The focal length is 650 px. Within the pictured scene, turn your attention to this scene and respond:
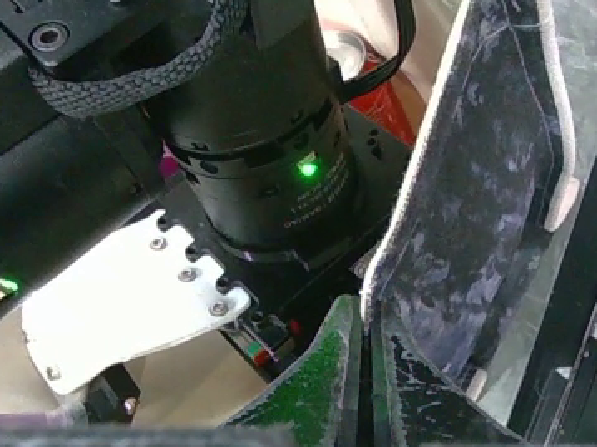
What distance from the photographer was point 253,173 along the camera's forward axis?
190 mm

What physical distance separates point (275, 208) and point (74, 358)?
0.08 m

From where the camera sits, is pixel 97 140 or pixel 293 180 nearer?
pixel 97 140

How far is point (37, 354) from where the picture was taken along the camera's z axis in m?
0.23

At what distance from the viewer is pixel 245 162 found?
18.4 centimetres

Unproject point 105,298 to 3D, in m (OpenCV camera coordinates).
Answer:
(-0.065, 0.026, 0.232)

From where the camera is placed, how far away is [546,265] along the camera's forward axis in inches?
15.64

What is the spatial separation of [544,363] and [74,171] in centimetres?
33.2

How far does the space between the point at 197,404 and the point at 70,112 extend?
0.13 metres

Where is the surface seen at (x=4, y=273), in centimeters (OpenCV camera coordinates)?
(-6.4, 1.1, 15.0)

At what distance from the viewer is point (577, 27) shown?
0.39 m

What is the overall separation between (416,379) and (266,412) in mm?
24

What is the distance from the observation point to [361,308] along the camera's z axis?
0.13m

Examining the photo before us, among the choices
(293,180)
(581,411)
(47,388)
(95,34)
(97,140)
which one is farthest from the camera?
(581,411)

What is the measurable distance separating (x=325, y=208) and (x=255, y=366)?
6.2cm

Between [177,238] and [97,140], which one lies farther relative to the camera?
[177,238]

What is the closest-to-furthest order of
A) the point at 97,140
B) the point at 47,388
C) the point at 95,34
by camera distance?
the point at 95,34, the point at 97,140, the point at 47,388

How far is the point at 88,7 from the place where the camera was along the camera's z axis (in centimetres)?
13.0

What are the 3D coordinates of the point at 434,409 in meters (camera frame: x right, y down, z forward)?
(0.018, 0.025, 0.085)

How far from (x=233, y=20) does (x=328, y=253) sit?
11.6 cm

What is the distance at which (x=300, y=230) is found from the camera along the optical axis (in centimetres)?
22.0

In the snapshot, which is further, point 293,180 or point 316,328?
point 316,328

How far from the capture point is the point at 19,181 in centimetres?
14.3
